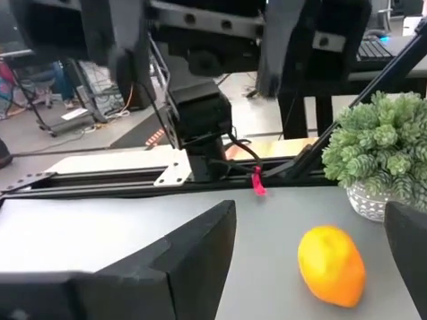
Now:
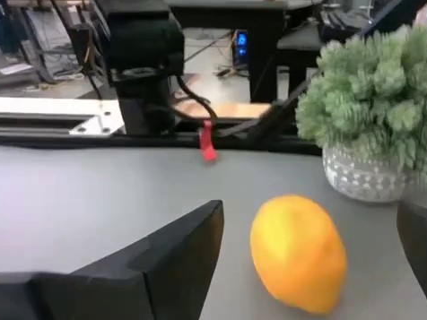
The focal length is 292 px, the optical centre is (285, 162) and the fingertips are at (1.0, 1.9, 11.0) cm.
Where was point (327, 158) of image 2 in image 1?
[350, 191]
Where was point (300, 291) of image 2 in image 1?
[334, 292]
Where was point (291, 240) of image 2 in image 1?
[324, 257]
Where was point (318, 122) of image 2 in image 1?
[339, 167]
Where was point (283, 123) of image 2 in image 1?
[314, 162]
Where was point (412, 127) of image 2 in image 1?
[404, 171]
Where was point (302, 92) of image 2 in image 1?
[327, 138]
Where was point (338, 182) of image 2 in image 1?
[360, 209]
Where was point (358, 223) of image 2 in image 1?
[377, 239]
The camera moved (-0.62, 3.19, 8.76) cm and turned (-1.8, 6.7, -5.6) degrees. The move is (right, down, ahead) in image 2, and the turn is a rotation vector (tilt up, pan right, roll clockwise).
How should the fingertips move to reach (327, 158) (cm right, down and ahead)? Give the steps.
In image 1: (350, 191)
Lens distortion: small
Without the rotation = (350, 191) rotated by (1.8, -6.7, 5.6) degrees = (312, 186)
Shift in y = 186 - 158 = 28 px
Pixels from centre = 186 - 162 = 24 px
Depth = (focal length × move down - pixels from centre × move ahead) / shift = (292 × 3.19 - 24 × 8.76) / 28 = (931.48 - 210.24) / 28 = 721.24 / 28 = 25.8 cm
Right of the camera = (x - centre x) × depth / focal length = (327 - 285) × 25.8 / 292 = 3.7 cm
Down from the camera = (y - centre y) × depth / focal length = (158 - 162) × 25.8 / 292 = -0.4 cm
Offset = (right, down, depth) - fingertips = (3.7, -0.4, 25.8) - (1.0, 1.9, 11.0) = (2.7, -2.3, 14.8) cm
Is that point where the fingertips would close? no
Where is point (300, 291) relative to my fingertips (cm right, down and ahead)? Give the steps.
In image 1: (334, 292)
Lens distortion: small
Without the rotation = (334, 292) rotated by (1.8, -6.7, 5.6) degrees = (287, 282)
Shift in x = 287 - 300 = -13 px
Pixels from centre = 287 - 285 = 2 px
Depth = (focal length × move right - pixels from centre × move ahead) / shift = (292 × (-0.62) - 2 × 8.76) / (-13) = (-181.04 - 17.52) / (-13) = -198.56 / (-13) = 15.3 cm
Right of the camera = (x - centre x) × depth / focal length = (300 - 285) × 15.3 / 292 = 0.8 cm
Down from the camera = (y - centre y) × depth / focal length = (291 - 162) × 15.3 / 292 = 6.8 cm
Offset = (right, down, depth) - fingertips = (0.8, 6.8, 15.3) - (1.0, 1.9, 11.0) = (-0.2, 4.9, 4.3) cm
Is that point where the fingertips would close? no
